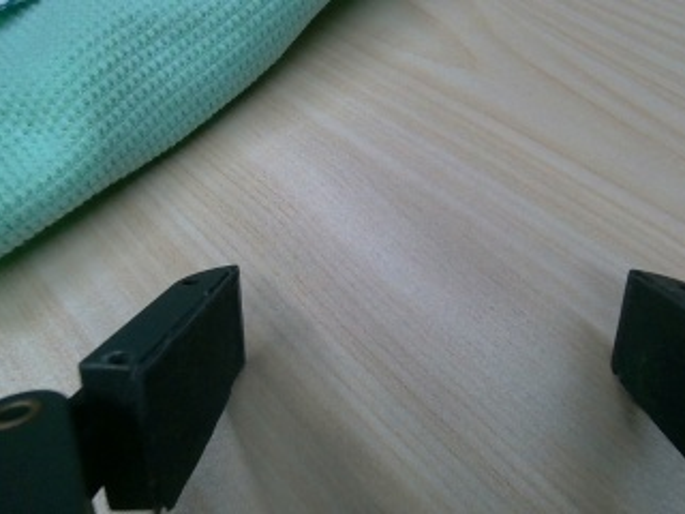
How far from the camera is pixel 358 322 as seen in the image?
4.23 inches

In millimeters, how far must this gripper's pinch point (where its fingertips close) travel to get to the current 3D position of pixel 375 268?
12

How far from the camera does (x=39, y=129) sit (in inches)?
4.74

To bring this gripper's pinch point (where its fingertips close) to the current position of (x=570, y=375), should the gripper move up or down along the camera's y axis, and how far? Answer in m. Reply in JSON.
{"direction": "down", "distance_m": 0.018}

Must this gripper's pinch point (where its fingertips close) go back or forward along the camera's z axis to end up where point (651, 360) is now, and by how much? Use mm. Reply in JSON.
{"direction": "back", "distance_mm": 37}

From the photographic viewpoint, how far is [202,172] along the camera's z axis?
132 millimetres

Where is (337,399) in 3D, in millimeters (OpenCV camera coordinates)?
(-1, 31, 100)

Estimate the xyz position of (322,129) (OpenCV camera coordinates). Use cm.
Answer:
(-0.6, -3.7, 13.6)

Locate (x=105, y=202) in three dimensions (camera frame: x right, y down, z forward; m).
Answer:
(-0.063, -0.015, 0.130)

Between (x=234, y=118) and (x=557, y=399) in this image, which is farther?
(x=234, y=118)

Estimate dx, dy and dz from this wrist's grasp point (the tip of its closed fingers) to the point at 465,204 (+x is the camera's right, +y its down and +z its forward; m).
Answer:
(0.014, -0.022, 0.009)

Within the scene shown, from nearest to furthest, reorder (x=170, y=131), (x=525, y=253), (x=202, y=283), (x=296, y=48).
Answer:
(x=202, y=283), (x=525, y=253), (x=170, y=131), (x=296, y=48)

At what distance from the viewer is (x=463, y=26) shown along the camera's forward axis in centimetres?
15.4

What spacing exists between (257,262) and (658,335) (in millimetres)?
86

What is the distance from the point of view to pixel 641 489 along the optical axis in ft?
0.284

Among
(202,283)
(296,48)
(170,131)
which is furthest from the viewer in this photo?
(296,48)

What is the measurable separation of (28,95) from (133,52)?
0.089 ft

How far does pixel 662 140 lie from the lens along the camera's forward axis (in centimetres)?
12.6

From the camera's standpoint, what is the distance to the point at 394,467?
0.092m

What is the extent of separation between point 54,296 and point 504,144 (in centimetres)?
12.3

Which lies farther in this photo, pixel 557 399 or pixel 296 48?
pixel 296 48

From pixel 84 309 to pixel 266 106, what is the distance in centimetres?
7.5

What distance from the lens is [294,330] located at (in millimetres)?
108

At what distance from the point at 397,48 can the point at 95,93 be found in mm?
89

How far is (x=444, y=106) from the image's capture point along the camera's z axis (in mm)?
138

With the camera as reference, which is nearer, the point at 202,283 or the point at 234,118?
the point at 202,283

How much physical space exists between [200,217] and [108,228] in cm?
2.4
